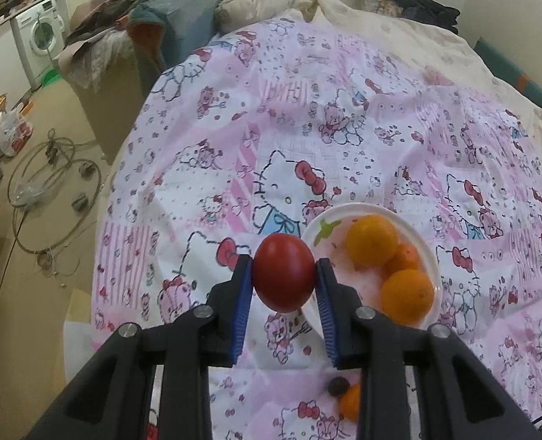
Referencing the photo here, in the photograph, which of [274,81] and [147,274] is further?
[274,81]

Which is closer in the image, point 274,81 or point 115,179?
point 115,179

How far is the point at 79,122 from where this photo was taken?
3.517ft

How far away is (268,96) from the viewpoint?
409mm

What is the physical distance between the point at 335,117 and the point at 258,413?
424mm

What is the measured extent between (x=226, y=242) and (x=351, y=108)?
0.321 m

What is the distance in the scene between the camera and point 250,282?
0.367 feet

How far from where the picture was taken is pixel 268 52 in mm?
440

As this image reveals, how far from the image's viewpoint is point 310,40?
1.684 ft

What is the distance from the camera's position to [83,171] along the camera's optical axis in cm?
89.0

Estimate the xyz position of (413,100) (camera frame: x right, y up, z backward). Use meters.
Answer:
(0.296, 0.245, -0.424)

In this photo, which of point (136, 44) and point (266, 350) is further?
point (136, 44)

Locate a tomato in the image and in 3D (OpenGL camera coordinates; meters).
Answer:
(283, 272), at (0.005, -0.023, -0.107)

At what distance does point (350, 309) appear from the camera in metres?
0.083

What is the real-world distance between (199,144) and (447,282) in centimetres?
38.9

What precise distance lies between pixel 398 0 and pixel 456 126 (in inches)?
44.45

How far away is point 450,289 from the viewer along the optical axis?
10.80 inches

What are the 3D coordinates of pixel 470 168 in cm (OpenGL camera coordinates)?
(40.7, 9.8, -39.2)
